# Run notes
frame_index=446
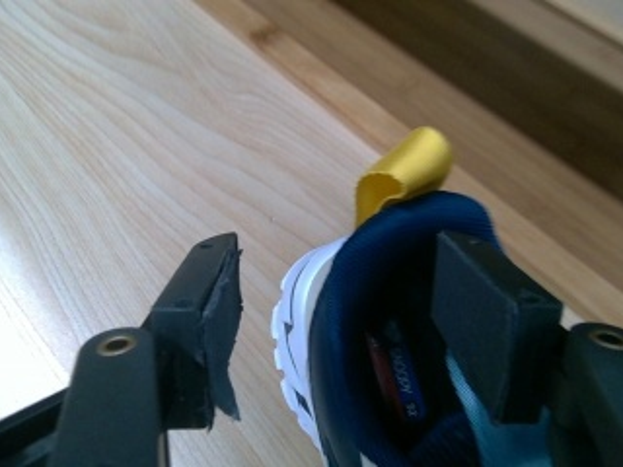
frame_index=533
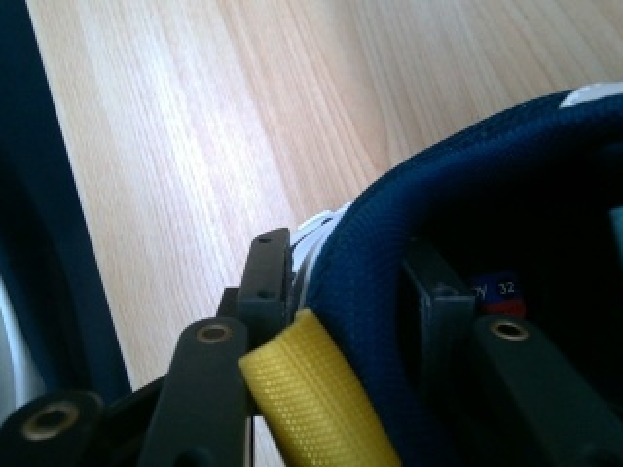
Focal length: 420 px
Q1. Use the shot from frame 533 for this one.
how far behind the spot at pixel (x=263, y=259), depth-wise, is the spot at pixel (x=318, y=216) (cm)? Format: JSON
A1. {"value_cm": 6.7}

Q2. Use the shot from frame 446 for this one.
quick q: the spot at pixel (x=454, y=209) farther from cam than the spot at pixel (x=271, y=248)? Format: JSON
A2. {"value": false}

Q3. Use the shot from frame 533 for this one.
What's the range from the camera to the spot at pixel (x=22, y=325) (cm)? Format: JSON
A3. {"value_cm": 21.3}

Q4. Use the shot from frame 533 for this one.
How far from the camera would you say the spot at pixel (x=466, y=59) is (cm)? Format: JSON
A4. {"value_cm": 16.4}

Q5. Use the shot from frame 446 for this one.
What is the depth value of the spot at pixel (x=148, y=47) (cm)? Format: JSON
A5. {"value_cm": 27.8}

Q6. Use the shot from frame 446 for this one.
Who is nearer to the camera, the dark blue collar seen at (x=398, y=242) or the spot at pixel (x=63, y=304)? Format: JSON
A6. {"value": "dark blue collar seen at (x=398, y=242)"}

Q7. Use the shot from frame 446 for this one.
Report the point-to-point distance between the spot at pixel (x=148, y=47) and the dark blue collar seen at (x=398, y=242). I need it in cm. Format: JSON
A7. {"value_cm": 25.1}

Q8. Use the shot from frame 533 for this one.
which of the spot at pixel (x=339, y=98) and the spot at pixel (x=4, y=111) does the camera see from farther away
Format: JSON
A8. {"value": "spot at pixel (x=4, y=111)"}

